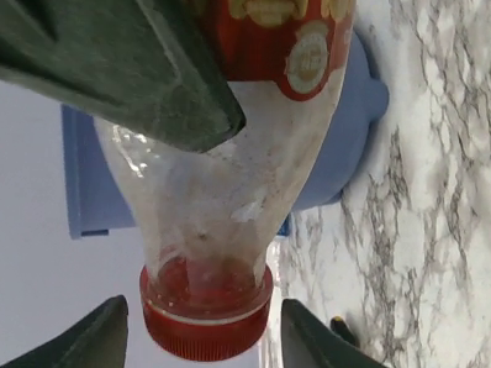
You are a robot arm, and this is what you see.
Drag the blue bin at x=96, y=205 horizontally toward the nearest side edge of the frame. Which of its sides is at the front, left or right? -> left
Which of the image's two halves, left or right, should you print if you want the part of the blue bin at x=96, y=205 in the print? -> left
